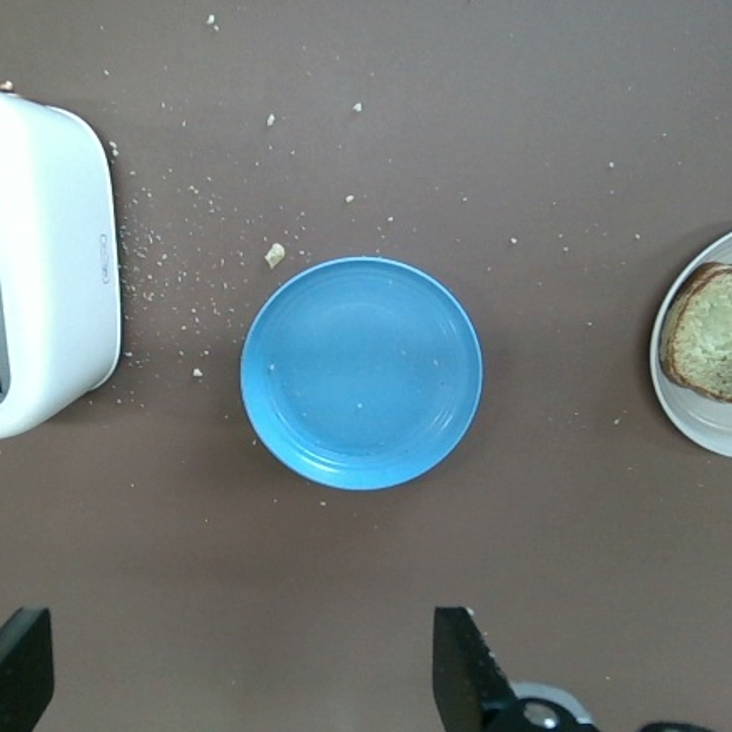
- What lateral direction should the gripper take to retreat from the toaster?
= right
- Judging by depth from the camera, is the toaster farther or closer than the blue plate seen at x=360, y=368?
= closer
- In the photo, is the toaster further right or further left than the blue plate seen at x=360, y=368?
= left
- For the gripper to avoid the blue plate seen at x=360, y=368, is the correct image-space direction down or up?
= down
